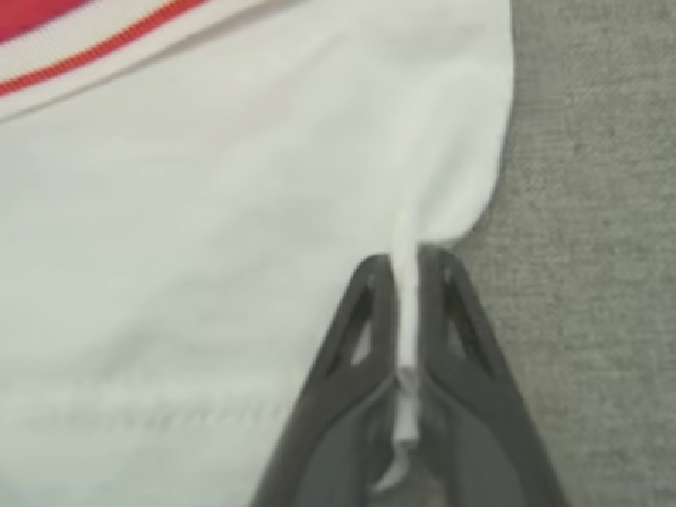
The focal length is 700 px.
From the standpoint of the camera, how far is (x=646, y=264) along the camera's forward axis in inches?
4.01

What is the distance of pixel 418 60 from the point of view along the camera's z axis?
0.124 meters

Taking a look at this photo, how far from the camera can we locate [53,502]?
0.097 m

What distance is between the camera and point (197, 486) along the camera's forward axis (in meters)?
0.096

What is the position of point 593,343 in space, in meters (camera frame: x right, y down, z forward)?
(0.036, 0.013, 0.098)

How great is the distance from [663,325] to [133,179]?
0.284ft

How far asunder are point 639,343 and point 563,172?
1.20 inches

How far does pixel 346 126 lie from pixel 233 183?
0.021 meters

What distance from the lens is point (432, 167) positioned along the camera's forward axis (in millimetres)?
112

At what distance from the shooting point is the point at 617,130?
0.114 m

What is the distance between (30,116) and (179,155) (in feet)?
0.101

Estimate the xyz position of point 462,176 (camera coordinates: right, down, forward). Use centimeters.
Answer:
(2.0, -1.3, 11.2)

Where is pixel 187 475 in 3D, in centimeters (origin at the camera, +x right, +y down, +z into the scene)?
(-2.0, 2.9, 9.6)

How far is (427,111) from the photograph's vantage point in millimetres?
118

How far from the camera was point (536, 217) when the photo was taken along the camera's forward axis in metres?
0.109

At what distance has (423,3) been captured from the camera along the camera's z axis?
13.1cm

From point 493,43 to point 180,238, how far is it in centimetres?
6.6

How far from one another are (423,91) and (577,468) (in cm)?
6.6
